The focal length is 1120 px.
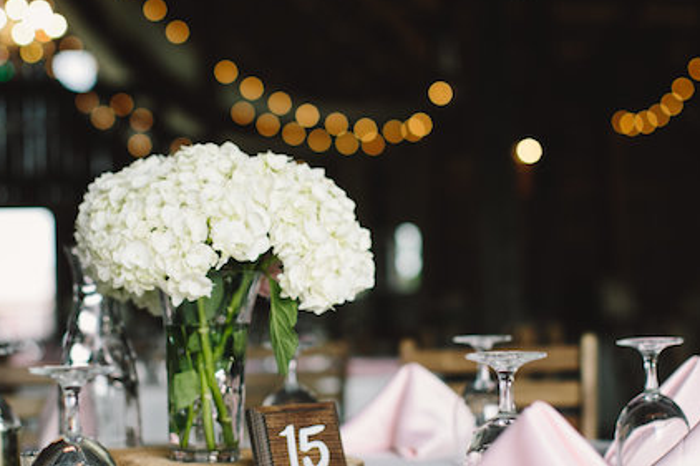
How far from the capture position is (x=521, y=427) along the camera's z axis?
4.17 feet

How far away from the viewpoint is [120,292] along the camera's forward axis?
1832mm

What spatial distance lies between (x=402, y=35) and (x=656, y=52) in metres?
2.82

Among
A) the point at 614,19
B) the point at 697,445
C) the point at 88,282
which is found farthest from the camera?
the point at 614,19

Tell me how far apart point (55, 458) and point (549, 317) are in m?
11.3

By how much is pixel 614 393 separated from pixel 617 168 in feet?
27.2

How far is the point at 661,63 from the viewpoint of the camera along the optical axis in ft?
41.2

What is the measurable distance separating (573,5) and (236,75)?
4467 mm

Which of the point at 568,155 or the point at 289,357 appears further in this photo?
the point at 568,155

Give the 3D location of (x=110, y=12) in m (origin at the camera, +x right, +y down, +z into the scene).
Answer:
(-1.47, -1.35, 6.80)

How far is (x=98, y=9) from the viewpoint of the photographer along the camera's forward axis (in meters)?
6.74

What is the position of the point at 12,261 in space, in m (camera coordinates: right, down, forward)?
(-5.31, 0.44, 17.41)

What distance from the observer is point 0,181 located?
44.5 feet

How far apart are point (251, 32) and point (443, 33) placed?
2.53 m

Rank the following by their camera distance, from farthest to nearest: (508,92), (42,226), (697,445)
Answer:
1. (42,226)
2. (508,92)
3. (697,445)

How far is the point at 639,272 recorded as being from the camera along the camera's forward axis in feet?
51.0

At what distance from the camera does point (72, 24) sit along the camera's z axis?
688 cm

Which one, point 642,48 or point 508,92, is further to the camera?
point 642,48

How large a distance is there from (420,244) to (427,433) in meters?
14.4

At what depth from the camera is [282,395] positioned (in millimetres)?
2343

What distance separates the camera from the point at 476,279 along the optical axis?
7664 mm

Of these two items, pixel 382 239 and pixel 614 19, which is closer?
pixel 614 19

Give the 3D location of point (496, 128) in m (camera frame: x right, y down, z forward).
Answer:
(0.93, -0.66, 7.15)
